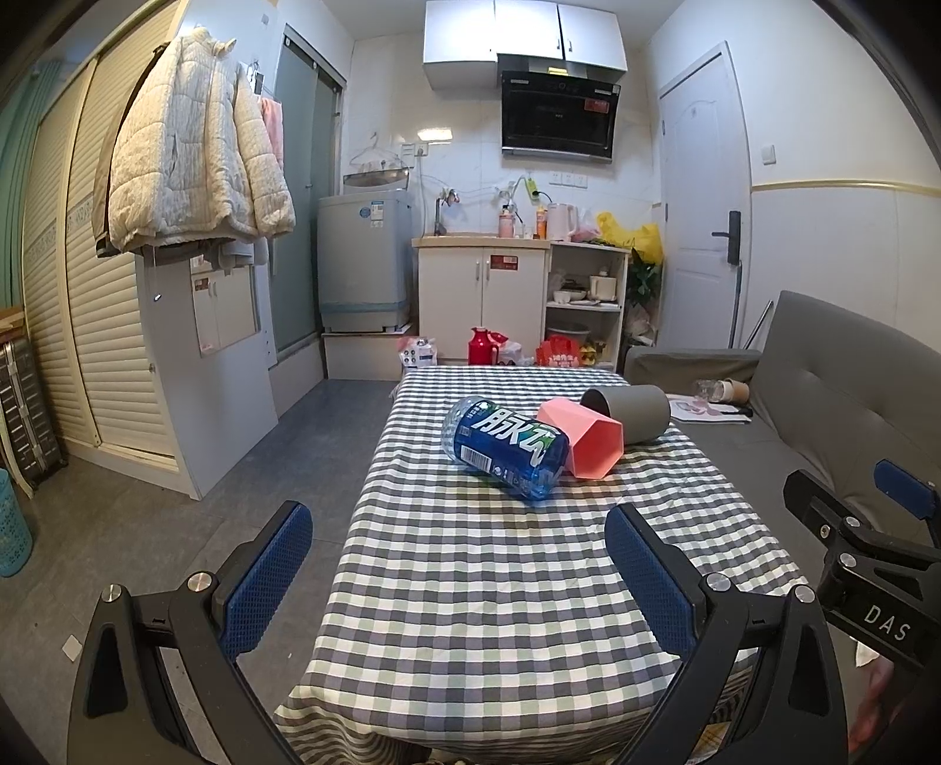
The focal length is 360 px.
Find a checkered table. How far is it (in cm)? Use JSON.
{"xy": [500, 589], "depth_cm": 22.8}
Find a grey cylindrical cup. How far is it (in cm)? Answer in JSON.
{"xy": [633, 409], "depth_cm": 37.3}
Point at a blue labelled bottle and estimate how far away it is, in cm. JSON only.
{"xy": [509, 448], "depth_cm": 30.3}
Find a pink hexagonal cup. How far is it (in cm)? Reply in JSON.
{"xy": [589, 439], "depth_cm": 32.9}
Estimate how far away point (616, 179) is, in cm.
190.5
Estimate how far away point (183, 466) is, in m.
0.94
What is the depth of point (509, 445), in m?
0.30
